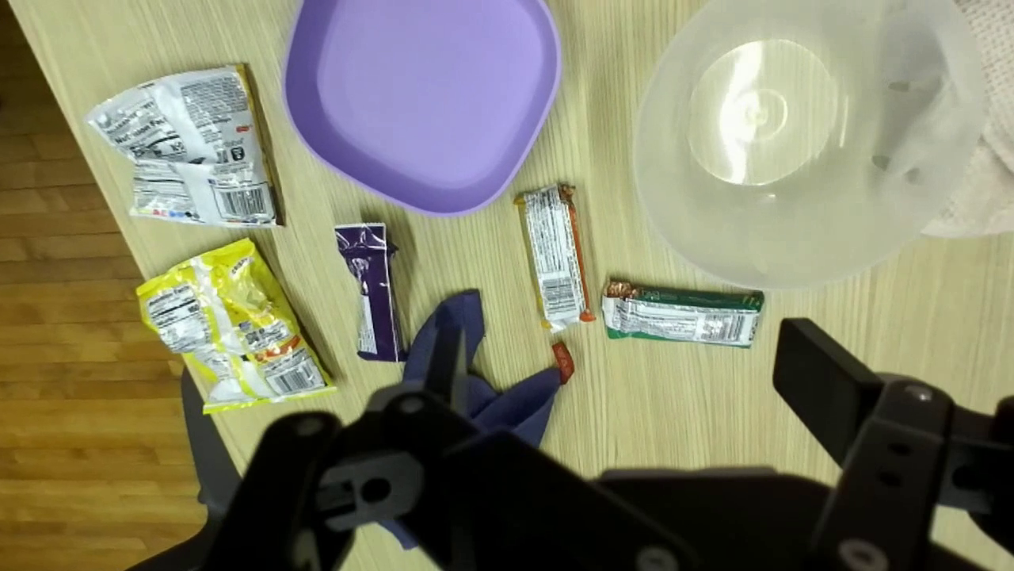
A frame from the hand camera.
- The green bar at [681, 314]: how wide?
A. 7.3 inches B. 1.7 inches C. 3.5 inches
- B
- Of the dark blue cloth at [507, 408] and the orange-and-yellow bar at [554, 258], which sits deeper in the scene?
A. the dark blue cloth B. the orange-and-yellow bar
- A
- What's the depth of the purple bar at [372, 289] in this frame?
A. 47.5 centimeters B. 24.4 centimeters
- A
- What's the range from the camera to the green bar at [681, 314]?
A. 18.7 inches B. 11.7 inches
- A
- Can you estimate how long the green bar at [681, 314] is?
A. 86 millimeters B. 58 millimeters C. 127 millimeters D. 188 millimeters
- C
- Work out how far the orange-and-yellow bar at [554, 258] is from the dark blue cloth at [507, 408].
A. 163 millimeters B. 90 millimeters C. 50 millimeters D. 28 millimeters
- A
